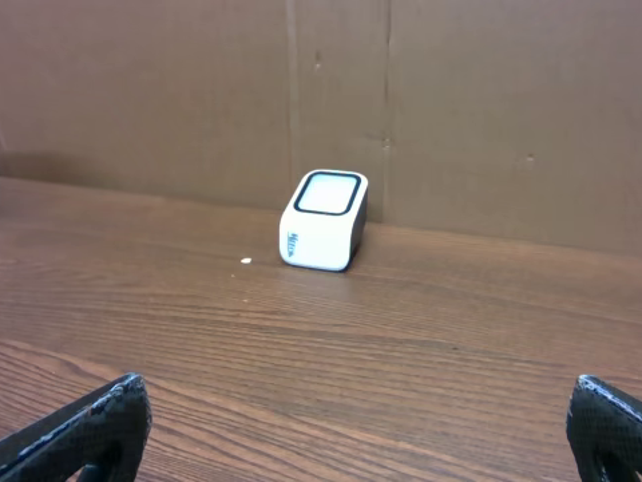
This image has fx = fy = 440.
From the viewpoint of this photo, the brown cardboard wall at (468, 109) is 53cm away.
Of pixel (190, 240) and pixel (117, 437), nearest the camera position is pixel (117, 437).
The camera is separated from pixel (250, 372) by 37cm.
The camera depth at pixel (363, 392) is 34cm.
As far as I can tell, pixel (181, 320) is 44cm from the camera.
The distance from the camera to pixel (249, 143) is 69cm.
